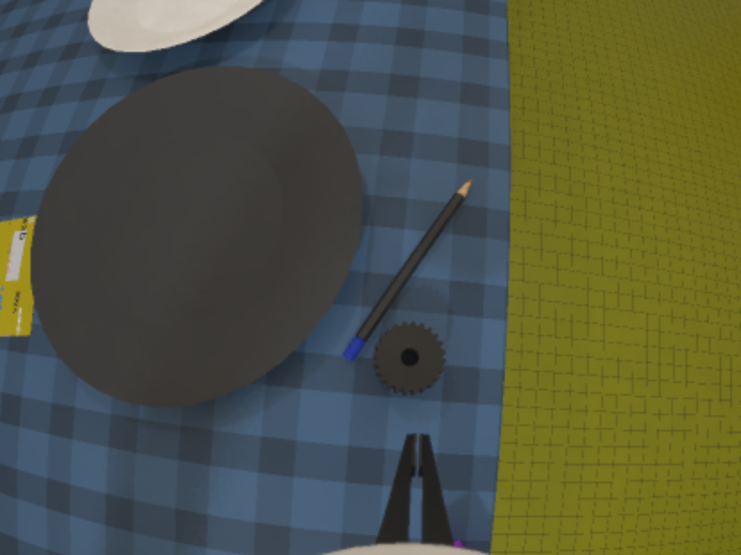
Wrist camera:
Q: Looking at this frame, how far are the fingertips from the pencil at column 405, row 274? (Unit: cm)
A: 11.3
Q: How far forward of the tool tip is the plate at column 195, row 235, along the tool axis? (Unit: cm)
A: 11.3
Q: My fingers vs the plate at column 195, row 235: how far apart, left to right? (Unit: cm) Positive means right.
A: -13.4
Q: is the card at column 9, row 281 more right than the gripper fingers
Answer yes or no.
A: No.
Q: how far left right up down to get on the spot at pixel column 444, row 210
(Unit: cm) Positive means right and down.
A: (1.3, -6.3)
